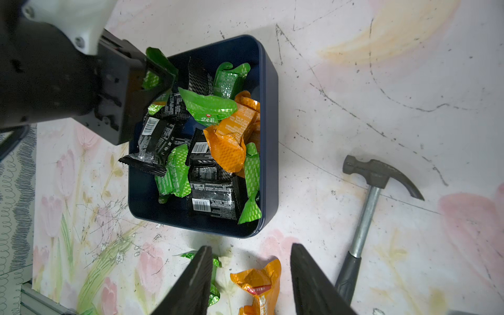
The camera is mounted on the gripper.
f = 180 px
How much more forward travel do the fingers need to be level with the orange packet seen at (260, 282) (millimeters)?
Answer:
53
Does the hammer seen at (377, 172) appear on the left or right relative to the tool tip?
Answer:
right
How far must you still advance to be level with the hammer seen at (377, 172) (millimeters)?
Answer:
78
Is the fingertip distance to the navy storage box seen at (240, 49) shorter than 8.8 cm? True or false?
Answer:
false
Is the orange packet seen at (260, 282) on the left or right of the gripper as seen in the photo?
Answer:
right
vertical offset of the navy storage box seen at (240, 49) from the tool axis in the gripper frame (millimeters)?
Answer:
up 97
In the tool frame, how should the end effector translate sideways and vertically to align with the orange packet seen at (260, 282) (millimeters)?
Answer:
right 10; down 117
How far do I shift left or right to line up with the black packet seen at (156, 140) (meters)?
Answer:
left 0.122
